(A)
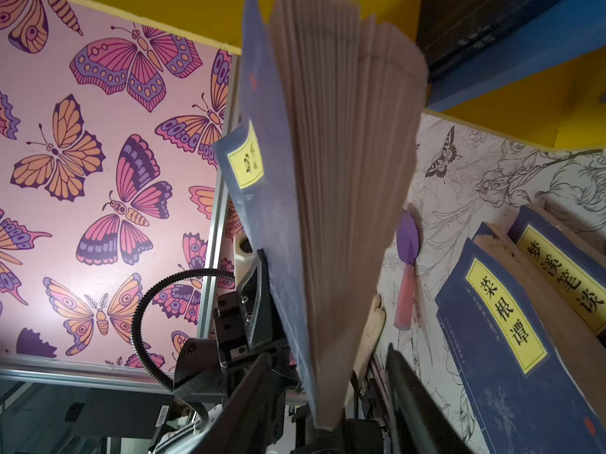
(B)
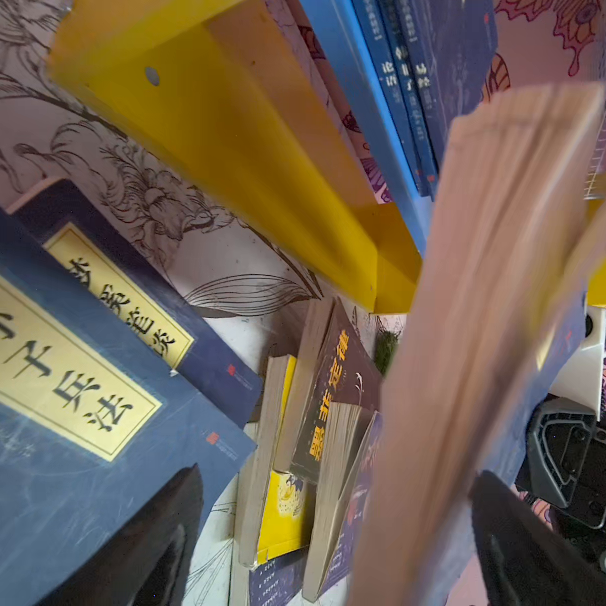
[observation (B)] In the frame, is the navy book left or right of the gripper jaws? left
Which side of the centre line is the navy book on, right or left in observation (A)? right
